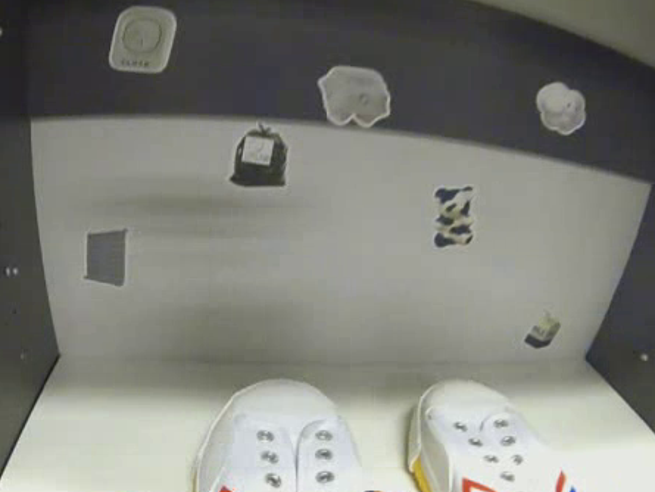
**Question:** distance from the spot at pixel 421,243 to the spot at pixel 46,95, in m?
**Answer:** Just about 0.287 m.

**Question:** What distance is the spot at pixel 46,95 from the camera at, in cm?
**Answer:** It's roughly 25.0 cm from the lens.

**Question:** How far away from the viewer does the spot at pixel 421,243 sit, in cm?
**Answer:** That's 34.7 cm.

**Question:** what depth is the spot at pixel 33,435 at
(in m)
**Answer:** Its depth is about 0.235 m.

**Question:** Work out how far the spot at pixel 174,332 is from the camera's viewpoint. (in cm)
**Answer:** Depth: 33.6 cm.

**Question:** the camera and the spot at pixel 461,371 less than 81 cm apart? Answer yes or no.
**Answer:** yes

